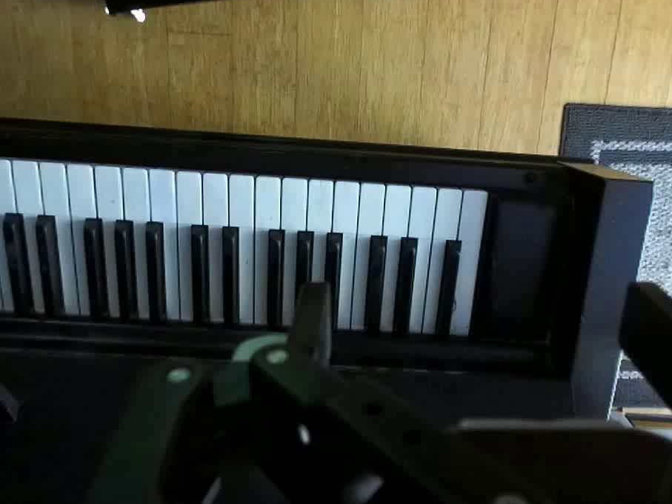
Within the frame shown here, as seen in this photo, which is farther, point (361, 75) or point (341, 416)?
point (361, 75)

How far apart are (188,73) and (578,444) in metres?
1.231

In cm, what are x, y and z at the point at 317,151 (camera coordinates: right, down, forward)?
(-1.6, -9.2, 50.0)

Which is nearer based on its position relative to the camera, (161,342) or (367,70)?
(161,342)

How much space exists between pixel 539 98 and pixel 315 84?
1.556 feet

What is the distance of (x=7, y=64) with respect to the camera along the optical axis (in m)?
1.213

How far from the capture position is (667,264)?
1228mm

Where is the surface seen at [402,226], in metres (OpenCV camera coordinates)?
(0.061, -0.023, 0.495)

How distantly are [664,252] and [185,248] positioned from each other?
114.6 cm

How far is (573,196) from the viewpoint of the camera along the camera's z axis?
48.4 cm

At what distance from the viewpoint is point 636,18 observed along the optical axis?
3.566ft

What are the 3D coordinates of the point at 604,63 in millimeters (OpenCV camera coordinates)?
(567, -397, 1110)

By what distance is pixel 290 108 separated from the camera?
1.163 meters

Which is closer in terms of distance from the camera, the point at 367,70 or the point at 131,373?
the point at 131,373

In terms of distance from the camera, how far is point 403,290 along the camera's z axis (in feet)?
1.673

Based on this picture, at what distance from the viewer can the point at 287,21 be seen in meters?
1.123

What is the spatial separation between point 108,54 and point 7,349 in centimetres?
87.9

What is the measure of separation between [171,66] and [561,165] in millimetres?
949

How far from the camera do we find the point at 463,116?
114.4 centimetres

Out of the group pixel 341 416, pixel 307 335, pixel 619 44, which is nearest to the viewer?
pixel 341 416

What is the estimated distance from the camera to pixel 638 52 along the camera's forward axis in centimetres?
110.3

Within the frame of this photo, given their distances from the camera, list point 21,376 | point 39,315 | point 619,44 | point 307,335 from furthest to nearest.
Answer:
point 619,44
point 39,315
point 21,376
point 307,335

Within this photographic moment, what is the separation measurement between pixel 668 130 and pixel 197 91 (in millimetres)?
1028
